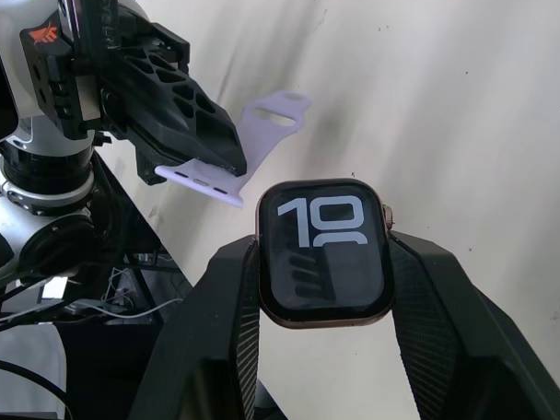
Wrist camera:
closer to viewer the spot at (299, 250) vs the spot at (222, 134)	The spot at (299, 250)
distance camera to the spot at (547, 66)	134 mm
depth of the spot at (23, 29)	148 mm
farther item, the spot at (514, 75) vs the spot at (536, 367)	The spot at (514, 75)
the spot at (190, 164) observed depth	136 mm
